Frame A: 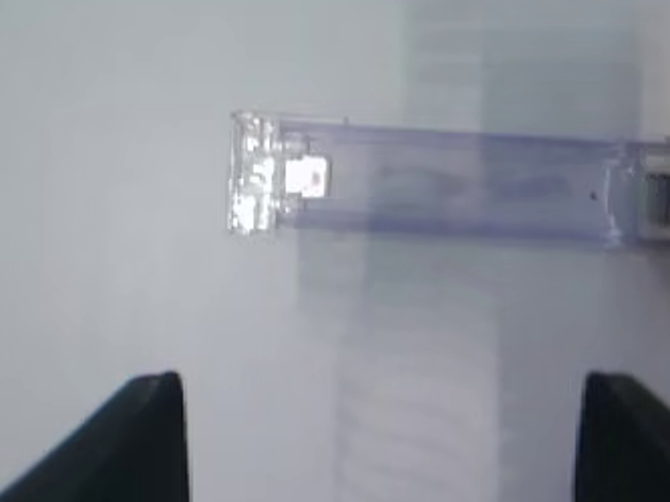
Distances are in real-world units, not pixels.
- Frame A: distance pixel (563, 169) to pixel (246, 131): 10.5 centimetres
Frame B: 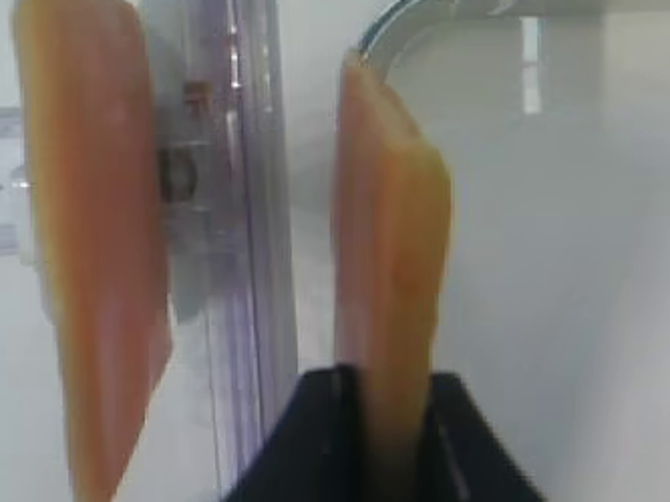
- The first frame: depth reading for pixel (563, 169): 31.9 centimetres
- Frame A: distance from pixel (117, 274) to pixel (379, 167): 9.2 centimetres
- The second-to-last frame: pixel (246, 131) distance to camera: 32.0 centimetres
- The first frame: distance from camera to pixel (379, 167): 32.0 centimetres
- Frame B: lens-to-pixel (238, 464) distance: 26.3 centimetres
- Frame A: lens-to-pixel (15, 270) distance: 32.7 centimetres
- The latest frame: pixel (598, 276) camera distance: 25.4 centimetres
